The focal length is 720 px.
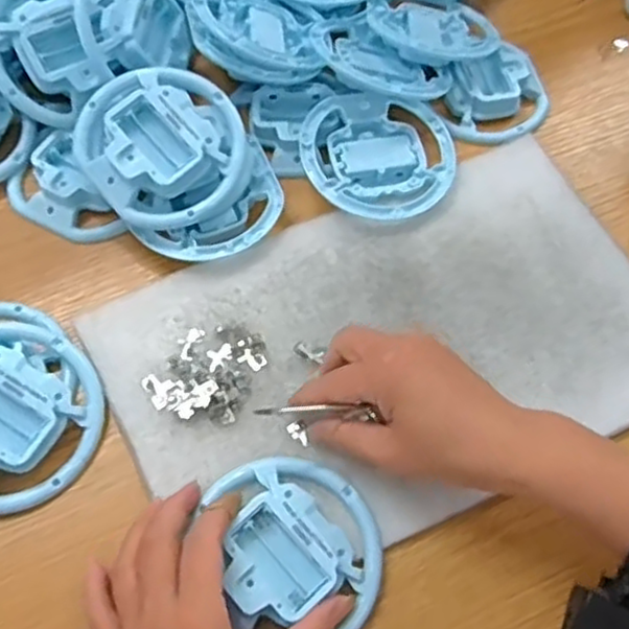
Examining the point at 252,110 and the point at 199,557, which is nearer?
the point at 199,557

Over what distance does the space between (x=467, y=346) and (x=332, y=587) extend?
16.8 centimetres

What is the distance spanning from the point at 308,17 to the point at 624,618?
1.454 ft

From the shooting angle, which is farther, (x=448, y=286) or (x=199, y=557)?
(x=448, y=286)

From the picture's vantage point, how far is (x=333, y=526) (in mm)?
384

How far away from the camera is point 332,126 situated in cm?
50.3

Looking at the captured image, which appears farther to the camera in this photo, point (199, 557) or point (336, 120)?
point (336, 120)

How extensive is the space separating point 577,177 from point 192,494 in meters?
0.342

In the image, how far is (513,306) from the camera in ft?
1.492

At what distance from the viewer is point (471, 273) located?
466 millimetres

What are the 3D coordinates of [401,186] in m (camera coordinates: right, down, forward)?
(0.060, -0.087, 0.492)

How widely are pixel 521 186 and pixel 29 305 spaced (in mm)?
337

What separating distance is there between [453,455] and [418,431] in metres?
0.021

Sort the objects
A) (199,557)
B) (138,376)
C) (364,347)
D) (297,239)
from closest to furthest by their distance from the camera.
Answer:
(199,557) < (364,347) < (138,376) < (297,239)

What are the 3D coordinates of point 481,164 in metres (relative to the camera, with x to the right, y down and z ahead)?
(0.119, -0.107, 0.510)

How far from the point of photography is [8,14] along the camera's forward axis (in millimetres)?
476

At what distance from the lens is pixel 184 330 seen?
44.9cm

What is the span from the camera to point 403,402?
14.14 inches

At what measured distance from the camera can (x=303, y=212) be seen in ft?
1.615

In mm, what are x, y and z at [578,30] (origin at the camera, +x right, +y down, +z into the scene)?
(211, -226, 567)

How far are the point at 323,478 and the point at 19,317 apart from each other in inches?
8.35

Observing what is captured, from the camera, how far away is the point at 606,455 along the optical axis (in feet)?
1.121

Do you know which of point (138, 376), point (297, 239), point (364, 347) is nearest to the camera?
point (364, 347)
